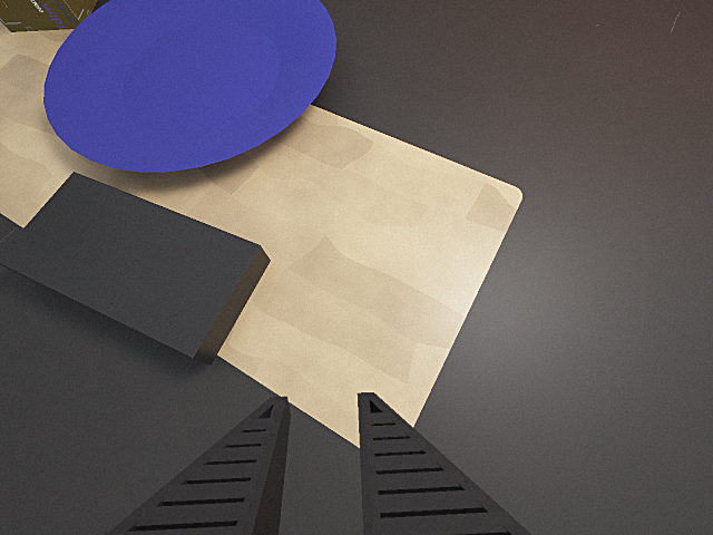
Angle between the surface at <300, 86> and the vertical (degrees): 66
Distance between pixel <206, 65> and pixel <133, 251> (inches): 8.4
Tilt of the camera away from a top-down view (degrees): 23
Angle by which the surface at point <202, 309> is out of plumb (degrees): 90
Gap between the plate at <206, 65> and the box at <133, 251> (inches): 0.6
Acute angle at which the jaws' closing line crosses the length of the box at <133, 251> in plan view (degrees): 26
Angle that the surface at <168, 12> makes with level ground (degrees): 21
